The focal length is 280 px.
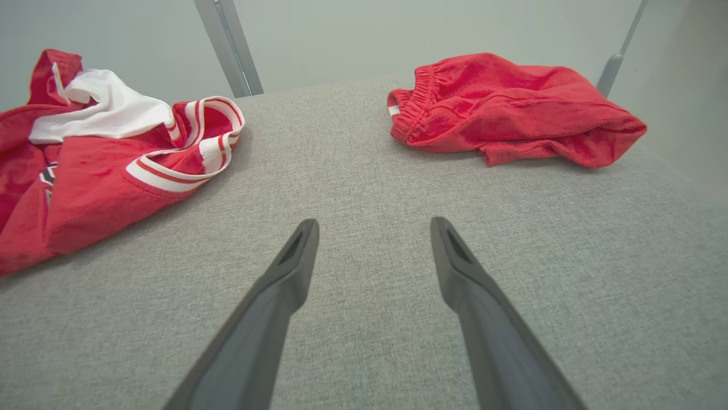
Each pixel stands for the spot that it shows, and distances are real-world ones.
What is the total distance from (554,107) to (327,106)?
0.745 feet

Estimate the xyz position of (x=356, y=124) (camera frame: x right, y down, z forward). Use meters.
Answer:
(-0.005, -0.084, 0.293)

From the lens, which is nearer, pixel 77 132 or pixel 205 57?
pixel 77 132

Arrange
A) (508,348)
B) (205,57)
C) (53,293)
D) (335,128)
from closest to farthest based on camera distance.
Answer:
(508,348), (53,293), (335,128), (205,57)

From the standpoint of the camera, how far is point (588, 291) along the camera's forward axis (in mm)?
161

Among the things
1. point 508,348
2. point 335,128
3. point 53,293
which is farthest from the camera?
point 335,128

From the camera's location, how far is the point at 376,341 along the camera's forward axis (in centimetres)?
15.2

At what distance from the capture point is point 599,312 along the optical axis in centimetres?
15.3

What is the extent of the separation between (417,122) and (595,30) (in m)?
0.778

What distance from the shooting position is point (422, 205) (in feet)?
0.689

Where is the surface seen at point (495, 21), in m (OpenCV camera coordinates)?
(0.301, -0.412, 0.611)

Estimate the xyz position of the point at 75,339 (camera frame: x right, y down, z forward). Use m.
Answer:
(-0.174, 0.082, 0.159)

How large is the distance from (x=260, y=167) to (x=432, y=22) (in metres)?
0.552

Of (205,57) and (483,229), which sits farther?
(205,57)

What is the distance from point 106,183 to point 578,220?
33.4 cm

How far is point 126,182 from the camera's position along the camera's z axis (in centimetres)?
19.1

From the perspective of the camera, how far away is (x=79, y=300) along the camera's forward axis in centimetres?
17.6

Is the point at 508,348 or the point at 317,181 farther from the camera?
the point at 317,181

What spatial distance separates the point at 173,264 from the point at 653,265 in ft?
1.039

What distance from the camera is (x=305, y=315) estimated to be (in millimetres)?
163

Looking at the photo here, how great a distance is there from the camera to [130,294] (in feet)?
0.580

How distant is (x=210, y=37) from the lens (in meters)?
0.548

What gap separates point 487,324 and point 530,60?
2.732ft
